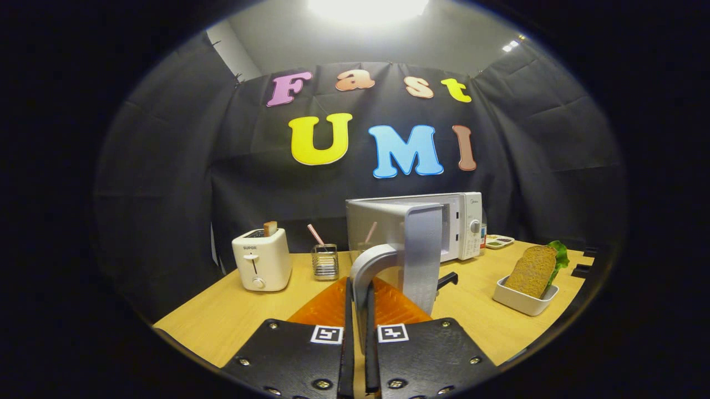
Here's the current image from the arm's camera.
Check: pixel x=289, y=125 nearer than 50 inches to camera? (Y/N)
Y

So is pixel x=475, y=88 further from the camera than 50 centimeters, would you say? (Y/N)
Y

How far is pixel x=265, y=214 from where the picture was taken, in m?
approx. 0.771 meters

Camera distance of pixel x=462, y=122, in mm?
approx. 826 millimeters

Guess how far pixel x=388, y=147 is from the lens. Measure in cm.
approx. 79.7 centimeters

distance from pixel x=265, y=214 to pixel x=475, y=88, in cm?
approx. 166.6 centimeters

